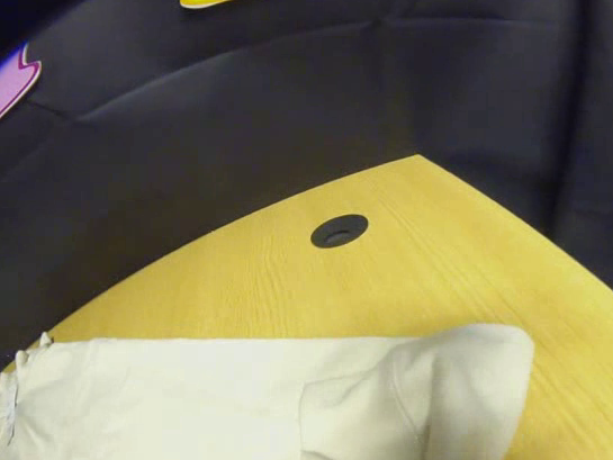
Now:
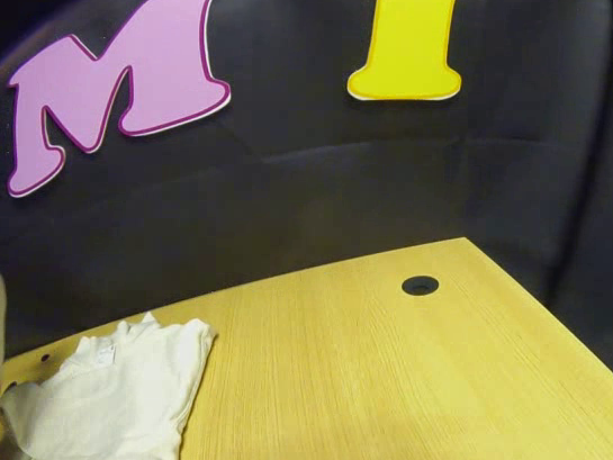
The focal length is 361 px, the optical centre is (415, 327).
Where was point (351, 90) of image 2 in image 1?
[187, 3]
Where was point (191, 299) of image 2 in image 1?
[88, 304]
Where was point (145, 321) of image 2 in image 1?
[41, 344]
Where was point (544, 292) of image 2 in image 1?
[539, 215]
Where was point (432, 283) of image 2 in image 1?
[358, 225]
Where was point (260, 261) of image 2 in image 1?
[141, 241]
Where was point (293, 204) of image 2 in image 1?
[152, 158]
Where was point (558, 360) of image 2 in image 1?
[577, 356]
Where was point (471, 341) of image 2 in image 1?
[404, 327]
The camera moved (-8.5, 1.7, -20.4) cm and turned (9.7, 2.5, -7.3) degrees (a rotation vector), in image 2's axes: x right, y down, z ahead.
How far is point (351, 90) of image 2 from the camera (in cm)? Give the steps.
Match in image 1: (187, 3)
Lens distortion: too large to triangulate
Estimated depth ≈ 38.8 cm
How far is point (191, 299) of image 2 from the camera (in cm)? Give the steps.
Match in image 1: (88, 304)
Lens distortion: too large to triangulate
Estimated depth ≈ 54.6 cm
